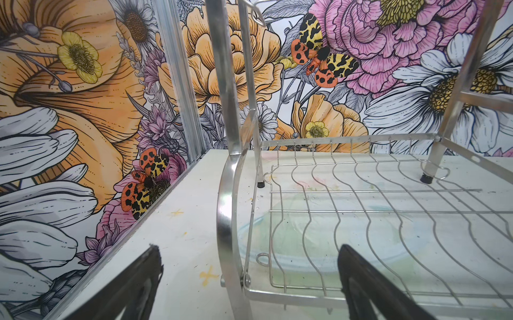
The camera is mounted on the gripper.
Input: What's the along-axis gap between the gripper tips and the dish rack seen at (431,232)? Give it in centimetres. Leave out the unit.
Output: 11.2
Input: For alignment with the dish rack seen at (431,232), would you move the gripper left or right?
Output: right
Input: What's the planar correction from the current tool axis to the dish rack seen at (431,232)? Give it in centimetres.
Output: right 25.2, down 11.3
